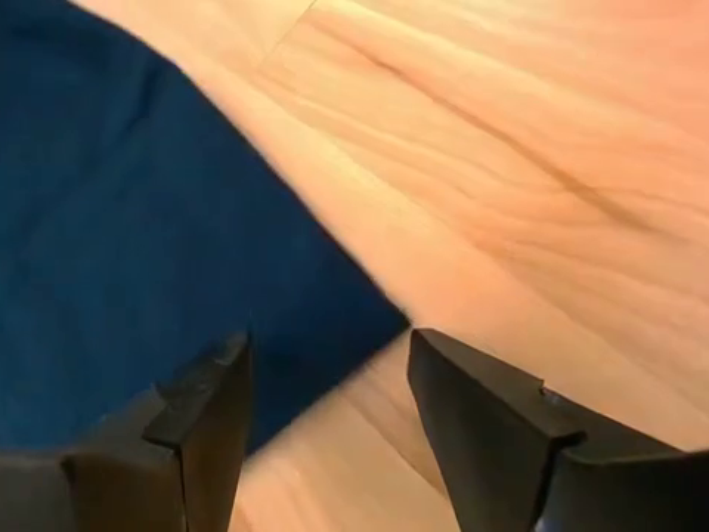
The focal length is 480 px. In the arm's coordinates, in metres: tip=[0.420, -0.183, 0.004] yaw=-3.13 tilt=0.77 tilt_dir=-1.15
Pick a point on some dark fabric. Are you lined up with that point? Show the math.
Dark fabric: at (65, 231)
Where the gripper would land if lowered vertically: (348, 360)
Offset right in the image ≈ -0.096 m
Offset up in the image ≈ 0.049 m
Image right, in the arm's axes = (cos(yaw), sin(yaw)) = (cos(-3.13), sin(-3.13)) = (-1.000, -0.012)
Image up, in the arm's axes = (-sin(yaw), cos(yaw)) = (0.012, -1.000)
Move = offset right × image right + offset up × image up = -0.096 × (-1.000, -0.012) + 0.049 × (0.012, -1.000) = (0.097, -0.048) m
New position = tip + move = (0.420, -0.183) + (0.097, -0.048) = (0.517, -0.231) m
Length of the move = √(0.097² + (-0.048)²) = 0.108 m
Lined up (within 0.02 m)? 0.108 ≥ 0.02, so no
